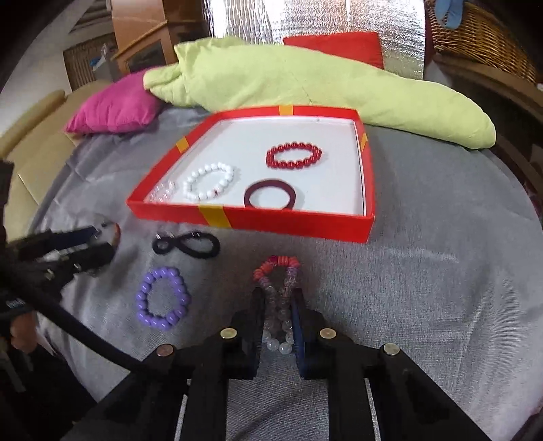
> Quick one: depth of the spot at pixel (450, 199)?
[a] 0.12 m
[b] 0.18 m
b
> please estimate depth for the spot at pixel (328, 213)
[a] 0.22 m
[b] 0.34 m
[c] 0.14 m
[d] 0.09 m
c
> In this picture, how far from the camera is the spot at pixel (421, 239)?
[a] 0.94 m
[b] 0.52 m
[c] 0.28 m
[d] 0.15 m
d
